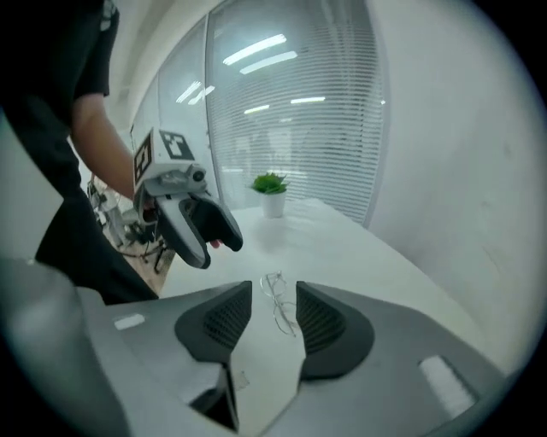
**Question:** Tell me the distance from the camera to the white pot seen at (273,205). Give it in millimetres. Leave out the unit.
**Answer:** 456

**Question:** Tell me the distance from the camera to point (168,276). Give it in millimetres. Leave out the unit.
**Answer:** 249

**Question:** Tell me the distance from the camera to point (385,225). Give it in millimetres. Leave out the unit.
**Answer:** 550

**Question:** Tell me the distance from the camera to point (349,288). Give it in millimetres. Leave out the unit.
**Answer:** 218

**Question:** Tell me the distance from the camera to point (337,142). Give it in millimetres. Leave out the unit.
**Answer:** 520

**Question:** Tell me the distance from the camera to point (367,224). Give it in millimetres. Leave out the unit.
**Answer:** 603

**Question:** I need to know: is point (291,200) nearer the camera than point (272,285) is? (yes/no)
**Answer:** no

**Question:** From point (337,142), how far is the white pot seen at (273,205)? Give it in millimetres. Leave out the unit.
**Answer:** 432

